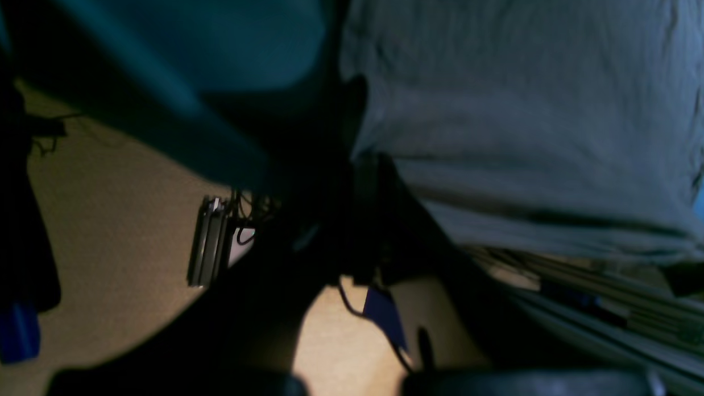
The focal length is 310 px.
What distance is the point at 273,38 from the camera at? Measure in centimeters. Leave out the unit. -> 10.6
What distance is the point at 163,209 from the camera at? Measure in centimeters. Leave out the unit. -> 77.1
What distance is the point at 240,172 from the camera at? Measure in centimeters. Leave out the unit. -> 10.8
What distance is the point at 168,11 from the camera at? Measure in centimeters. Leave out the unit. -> 9.3
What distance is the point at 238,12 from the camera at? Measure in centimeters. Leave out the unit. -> 10.0
